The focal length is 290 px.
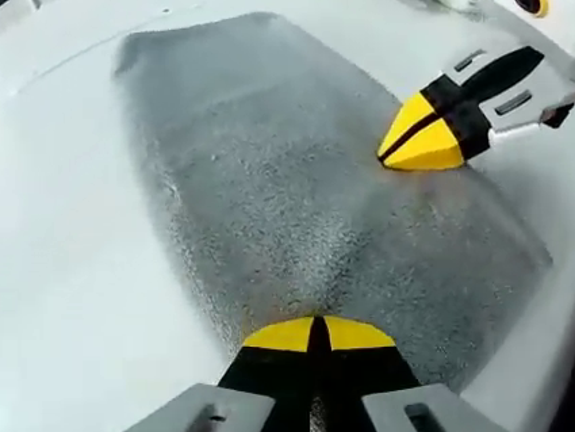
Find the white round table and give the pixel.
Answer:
(18, 252)

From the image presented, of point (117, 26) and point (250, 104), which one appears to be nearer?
point (250, 104)

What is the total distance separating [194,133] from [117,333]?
128 mm

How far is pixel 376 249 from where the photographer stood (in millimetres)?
140

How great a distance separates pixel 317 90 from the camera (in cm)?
20.5

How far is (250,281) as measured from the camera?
5.16 inches

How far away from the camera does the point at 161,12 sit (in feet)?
0.996

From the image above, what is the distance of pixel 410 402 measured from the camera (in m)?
0.054

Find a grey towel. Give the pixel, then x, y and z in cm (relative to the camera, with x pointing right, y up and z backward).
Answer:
(255,150), at (-2.0, 3.8, -16.7)

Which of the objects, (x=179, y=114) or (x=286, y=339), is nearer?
(x=286, y=339)

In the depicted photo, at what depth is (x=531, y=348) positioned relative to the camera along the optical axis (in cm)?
11.8

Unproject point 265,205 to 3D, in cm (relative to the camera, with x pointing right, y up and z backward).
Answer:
(-1.1, 0.6, -15.0)

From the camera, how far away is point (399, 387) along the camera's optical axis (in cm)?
6.2

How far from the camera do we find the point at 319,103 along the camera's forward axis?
7.71 inches

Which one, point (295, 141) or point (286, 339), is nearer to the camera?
point (286, 339)

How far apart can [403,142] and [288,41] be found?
0.168 m

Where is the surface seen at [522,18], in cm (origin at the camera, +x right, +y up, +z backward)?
(12.6, 10.7, -8.8)

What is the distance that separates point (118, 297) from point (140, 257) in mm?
26

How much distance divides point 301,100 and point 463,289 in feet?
0.539
